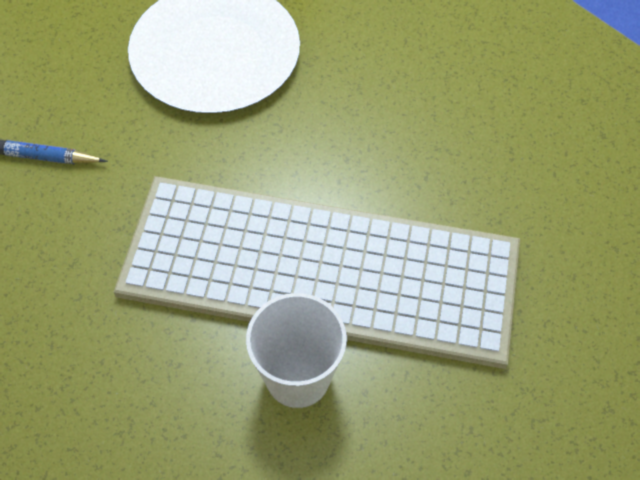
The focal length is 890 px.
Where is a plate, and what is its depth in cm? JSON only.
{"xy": [213, 52], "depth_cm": 96.1}
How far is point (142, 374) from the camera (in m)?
0.779
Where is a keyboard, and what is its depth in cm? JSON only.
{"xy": [327, 260], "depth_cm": 81.8}
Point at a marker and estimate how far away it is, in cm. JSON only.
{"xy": [46, 153], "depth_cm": 88.1}
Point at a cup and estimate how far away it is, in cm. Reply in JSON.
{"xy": [296, 347], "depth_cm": 78.5}
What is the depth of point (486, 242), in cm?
82.9
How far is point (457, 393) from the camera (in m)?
0.772
